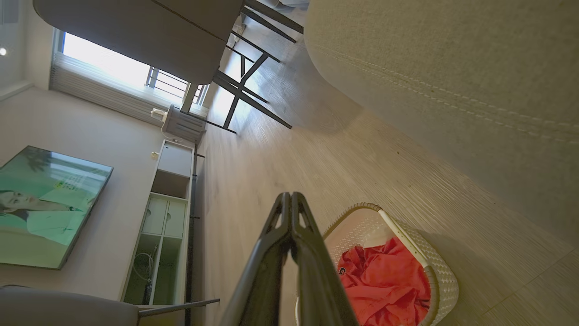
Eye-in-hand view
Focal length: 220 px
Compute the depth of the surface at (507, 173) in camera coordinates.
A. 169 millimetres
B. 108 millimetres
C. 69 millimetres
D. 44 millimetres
A
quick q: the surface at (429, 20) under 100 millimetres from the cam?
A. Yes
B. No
B
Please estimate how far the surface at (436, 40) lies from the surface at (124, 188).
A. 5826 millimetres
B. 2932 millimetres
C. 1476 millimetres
B
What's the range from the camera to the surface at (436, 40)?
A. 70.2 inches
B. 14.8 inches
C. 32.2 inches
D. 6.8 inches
D
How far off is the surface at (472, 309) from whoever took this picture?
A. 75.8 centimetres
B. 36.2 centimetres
B
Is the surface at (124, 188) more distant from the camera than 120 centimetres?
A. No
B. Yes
B
